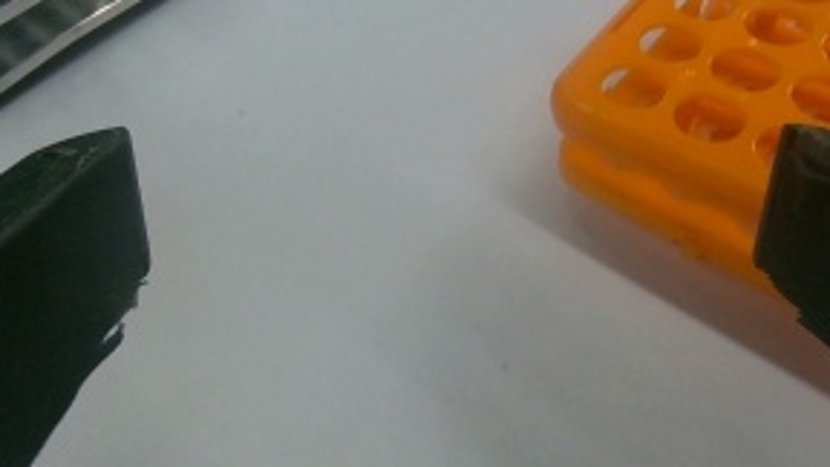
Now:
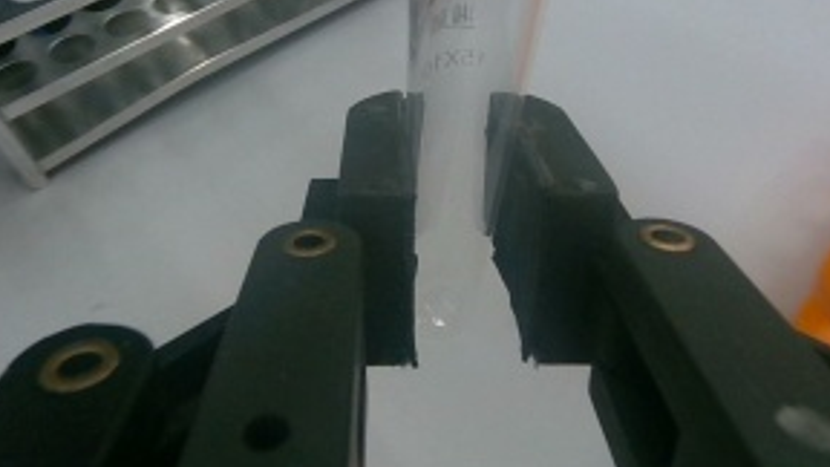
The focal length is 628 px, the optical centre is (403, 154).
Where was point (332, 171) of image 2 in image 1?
[191, 98]
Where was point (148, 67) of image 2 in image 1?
[29, 34]
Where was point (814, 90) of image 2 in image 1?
out of view
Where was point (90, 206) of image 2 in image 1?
out of view
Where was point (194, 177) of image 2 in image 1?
[72, 121]
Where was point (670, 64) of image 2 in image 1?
out of view
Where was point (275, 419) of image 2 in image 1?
on the gripper
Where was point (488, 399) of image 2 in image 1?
[305, 255]
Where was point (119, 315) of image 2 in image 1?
hidden
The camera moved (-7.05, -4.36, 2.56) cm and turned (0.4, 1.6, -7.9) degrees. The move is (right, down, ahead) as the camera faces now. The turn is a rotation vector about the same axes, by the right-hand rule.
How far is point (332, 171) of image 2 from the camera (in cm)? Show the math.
Match in image 1: (191, 98)
Lens distortion: small
With the camera's turn undone = (191, 98) rotated by (-0.4, -1.6, 7.9) degrees = (181, 72)
Shift in x = 181 − 332 = -151 px
Pixels from centre = 181 − 403 = -222 px
Depth = (focal length × move right − pixels from centre × move ahead) / shift = (628 × (-7.05) − (-222) × 2.56) / (-151) = (-4427.4 − (-568.32)) / (-151) = -3859.08 / (-151) = 25.6 cm
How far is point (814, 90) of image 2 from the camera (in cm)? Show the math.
Match in image 1: out of view, so can't triangulate
Depth ≈ 27.2 cm
